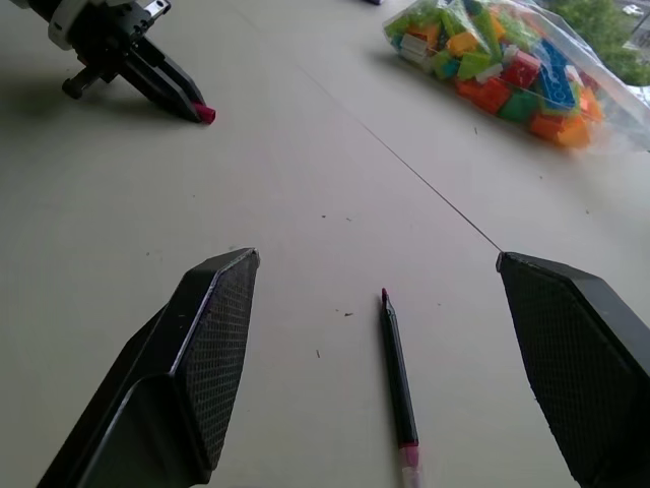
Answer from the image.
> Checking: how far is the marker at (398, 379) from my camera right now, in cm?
24.5
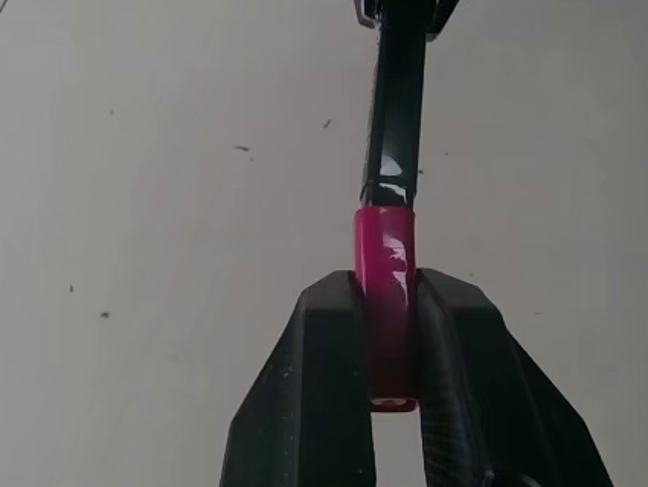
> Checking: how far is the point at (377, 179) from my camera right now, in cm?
10.2
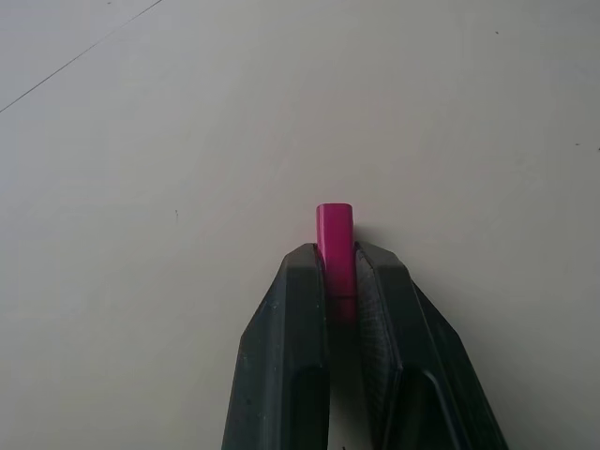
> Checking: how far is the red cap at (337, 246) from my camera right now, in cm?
9.2
